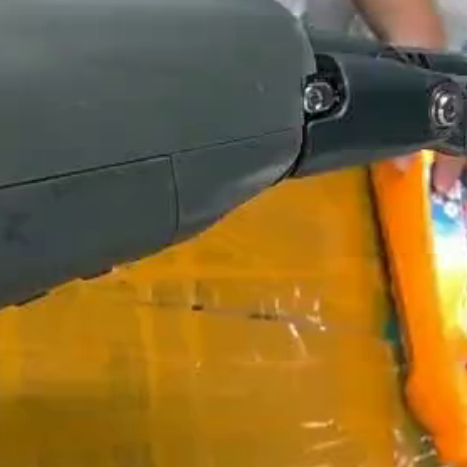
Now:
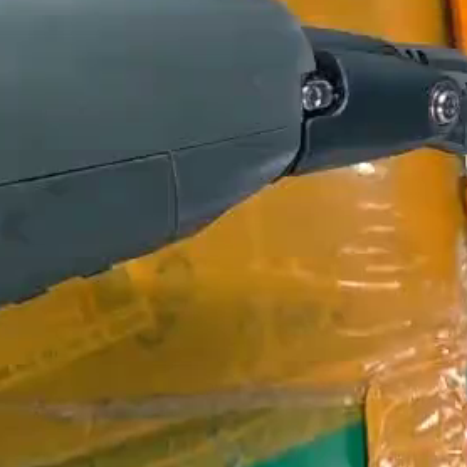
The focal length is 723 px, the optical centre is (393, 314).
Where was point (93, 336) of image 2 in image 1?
out of view
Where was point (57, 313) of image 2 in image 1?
out of view
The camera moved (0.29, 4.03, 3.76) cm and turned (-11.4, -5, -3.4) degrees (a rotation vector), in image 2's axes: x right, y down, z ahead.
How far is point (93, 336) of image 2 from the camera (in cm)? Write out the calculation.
Match in image 1: out of view, so can't triangulate
Depth by eye ≈ 25.7 cm
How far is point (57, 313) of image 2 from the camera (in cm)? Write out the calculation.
Match in image 1: out of view, so can't triangulate
Depth by eye ≈ 24.5 cm
